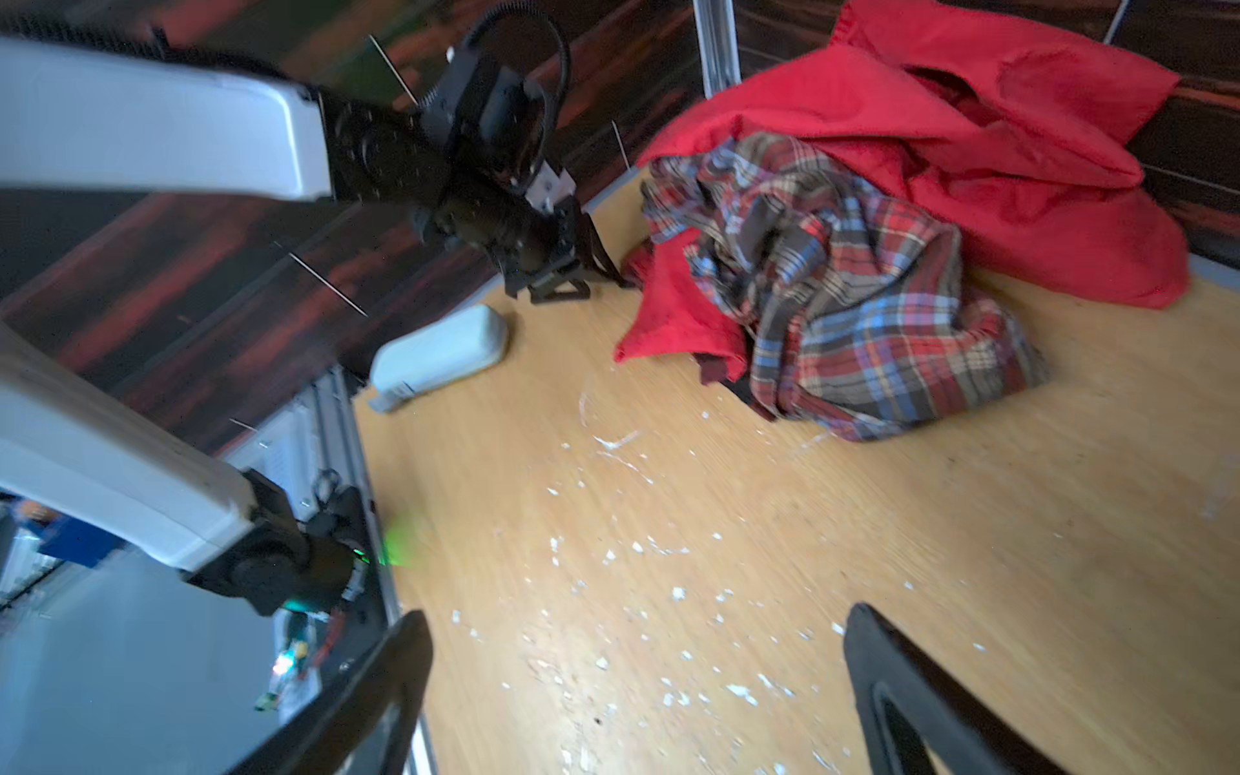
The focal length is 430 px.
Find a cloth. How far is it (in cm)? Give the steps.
Position in the image: (885, 348)
Opposite edges: (744, 139), (926, 421)
Size in pixels = √((926 - 744)² + (421 - 139)²) = 336 px
Physical size ≈ 25.1 cm
Depth = focal length × physical size / size in pixels = 430 × 25.1 / 336 = 32.1 cm
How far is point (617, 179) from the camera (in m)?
0.686
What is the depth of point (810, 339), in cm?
32.5
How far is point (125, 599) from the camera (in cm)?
54.5
